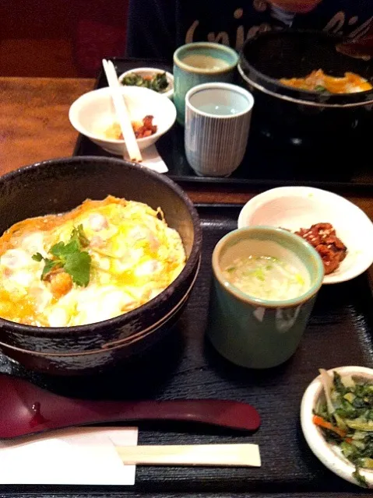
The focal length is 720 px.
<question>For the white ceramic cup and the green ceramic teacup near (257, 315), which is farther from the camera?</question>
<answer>the white ceramic cup</answer>
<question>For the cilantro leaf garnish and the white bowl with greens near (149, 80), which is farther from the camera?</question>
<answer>the white bowl with greens</answer>
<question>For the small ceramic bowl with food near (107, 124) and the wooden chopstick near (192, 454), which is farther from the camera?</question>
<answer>the small ceramic bowl with food</answer>
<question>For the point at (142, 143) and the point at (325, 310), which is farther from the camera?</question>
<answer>the point at (142, 143)</answer>
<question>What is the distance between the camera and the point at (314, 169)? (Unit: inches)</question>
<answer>28.8 inches</answer>
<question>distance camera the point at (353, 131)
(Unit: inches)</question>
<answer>27.5 inches</answer>
